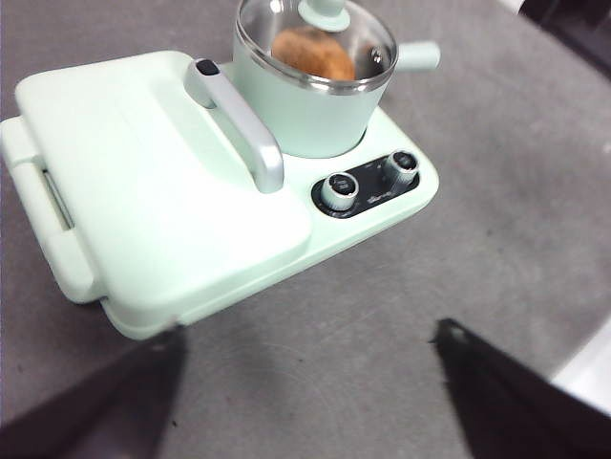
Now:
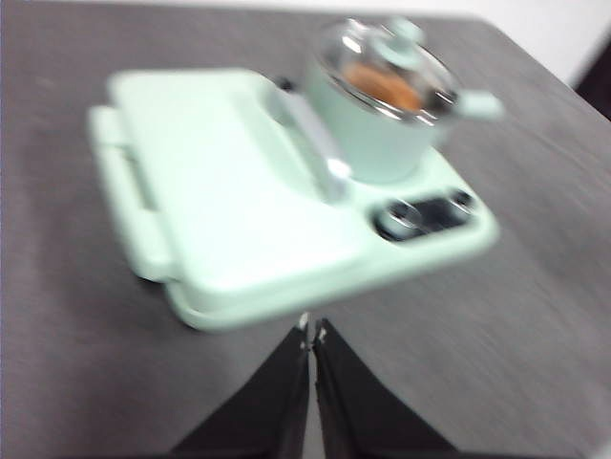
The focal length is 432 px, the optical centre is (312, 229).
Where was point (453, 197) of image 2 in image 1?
[397, 158]
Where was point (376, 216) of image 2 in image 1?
[318, 193]
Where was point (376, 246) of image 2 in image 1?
[320, 223]
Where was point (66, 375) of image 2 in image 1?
[14, 407]
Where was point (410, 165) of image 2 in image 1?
[347, 134]
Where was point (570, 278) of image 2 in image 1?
[517, 222]
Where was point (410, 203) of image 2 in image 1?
[352, 173]
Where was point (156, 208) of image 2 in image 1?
[74, 225]
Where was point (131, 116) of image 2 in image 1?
[34, 122]
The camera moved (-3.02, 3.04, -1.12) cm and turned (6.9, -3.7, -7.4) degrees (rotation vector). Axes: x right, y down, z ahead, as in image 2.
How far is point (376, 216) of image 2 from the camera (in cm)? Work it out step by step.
Match in image 1: (318, 193)
Lens distortion: small
With the camera's turn undone = (318, 193) rotated by (-6.9, 3.7, 7.4) degrees = (347, 248)
Disparity in y = 248 − 216 = 32 px
Pixels from centre = 248 − 229 = 19 px
Depth = (focal length × move down − pixels from centre × move ahead) ÷ disparity = (432 × 3.04 − 19 × (-1.12)) ÷ 32 = (1313.28 − (-21.28)) ÷ 32 = 1334.56 ÷ 32 = 41.7 cm
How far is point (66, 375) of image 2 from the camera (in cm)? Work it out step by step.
Match in image 1: (14, 407)
Lens distortion: small
With the camera's turn undone = (14, 407) rotated by (-6.9, 3.7, 7.4) degrees = (16, 422)
Disparity in x = 16 − 66 = -50 px
Pixels from centre = 16 − 312 = -296 px
Depth = (focal length × move right − pixels from centre × move ahead) ÷ disparity = (432 × (-3.02) − (-296) × (-1.12)) ÷ (-50) = (-1304.64 − 331.52) ÷ (-50) = -1636.16 ÷ (-50) = 32.7 cm
